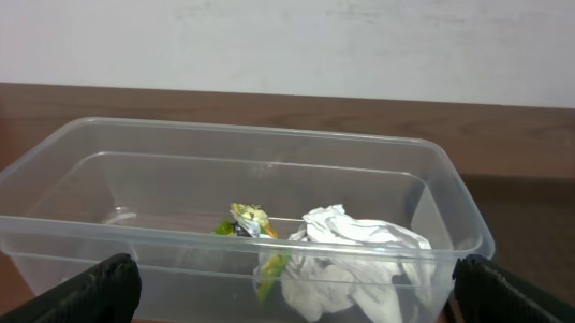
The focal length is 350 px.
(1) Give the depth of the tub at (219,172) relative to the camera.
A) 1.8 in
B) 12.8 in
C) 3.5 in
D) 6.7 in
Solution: B) 12.8 in
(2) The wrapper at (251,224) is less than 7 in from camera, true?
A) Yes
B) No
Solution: B) No
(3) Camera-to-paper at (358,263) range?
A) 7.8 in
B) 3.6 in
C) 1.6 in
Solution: A) 7.8 in
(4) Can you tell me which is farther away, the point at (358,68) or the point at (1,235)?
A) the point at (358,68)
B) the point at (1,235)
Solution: A) the point at (358,68)
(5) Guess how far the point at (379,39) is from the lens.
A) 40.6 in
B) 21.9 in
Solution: B) 21.9 in
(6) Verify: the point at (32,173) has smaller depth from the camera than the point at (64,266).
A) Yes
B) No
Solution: B) No
